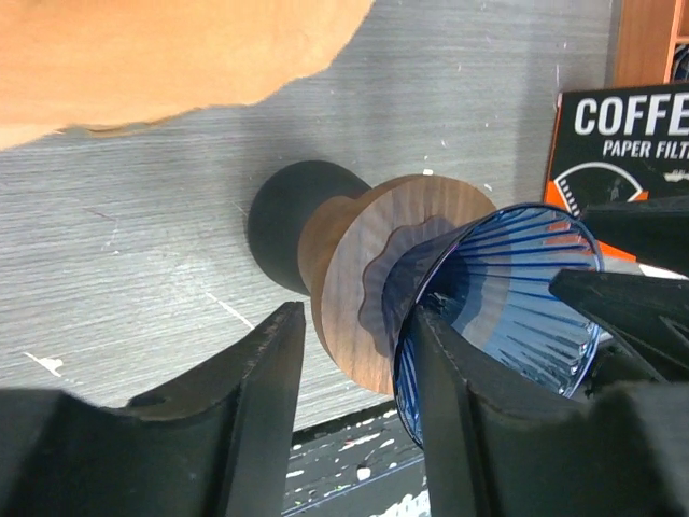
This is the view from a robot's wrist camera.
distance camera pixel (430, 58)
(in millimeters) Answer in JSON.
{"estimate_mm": 334}
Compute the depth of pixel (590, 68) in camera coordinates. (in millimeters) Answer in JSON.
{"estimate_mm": 404}
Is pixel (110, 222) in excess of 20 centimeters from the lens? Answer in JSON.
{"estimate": true}
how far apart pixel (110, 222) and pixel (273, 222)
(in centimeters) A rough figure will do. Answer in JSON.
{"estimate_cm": 9}
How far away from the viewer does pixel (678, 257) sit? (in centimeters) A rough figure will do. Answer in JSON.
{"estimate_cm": 17}
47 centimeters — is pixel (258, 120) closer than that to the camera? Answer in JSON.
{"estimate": true}
